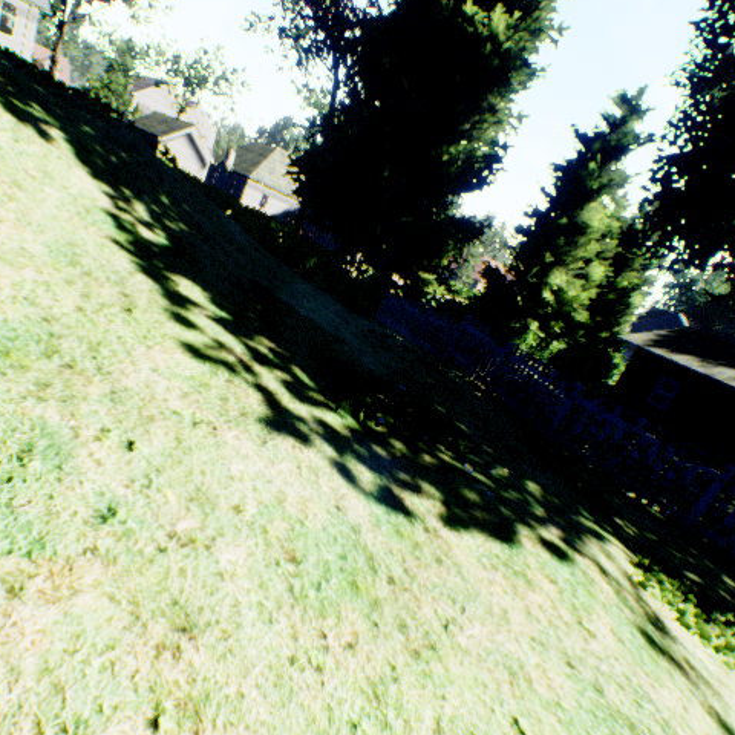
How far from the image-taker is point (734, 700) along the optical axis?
330cm

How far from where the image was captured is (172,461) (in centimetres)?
216

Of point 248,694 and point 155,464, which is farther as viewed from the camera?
point 155,464

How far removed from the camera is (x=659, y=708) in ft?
8.27

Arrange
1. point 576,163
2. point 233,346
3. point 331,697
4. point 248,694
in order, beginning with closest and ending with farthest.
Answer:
point 248,694
point 331,697
point 233,346
point 576,163

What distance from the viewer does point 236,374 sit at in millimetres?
3334

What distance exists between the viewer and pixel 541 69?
29488 millimetres

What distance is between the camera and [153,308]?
3.65m

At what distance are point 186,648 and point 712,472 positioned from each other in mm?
8604

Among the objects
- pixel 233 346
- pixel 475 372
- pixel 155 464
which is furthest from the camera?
pixel 475 372

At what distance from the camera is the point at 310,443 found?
309cm

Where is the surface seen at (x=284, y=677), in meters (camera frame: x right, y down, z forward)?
(-0.28, 1.02, 1.54)

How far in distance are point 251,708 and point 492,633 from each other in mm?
1449

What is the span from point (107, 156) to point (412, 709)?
6671 mm

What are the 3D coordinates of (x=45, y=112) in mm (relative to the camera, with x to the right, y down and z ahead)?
(-3799, -2973, 5645)

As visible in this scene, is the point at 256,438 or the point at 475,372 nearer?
the point at 256,438

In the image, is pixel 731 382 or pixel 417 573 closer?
pixel 417 573

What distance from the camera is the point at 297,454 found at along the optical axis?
2856mm

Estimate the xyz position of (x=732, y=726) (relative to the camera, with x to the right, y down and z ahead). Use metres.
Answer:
(2.14, 2.13, 2.95)

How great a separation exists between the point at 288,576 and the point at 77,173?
16.2ft

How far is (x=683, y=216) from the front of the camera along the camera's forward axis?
21.9 m

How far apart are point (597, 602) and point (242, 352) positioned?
3.04 metres

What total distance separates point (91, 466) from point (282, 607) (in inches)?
36.9
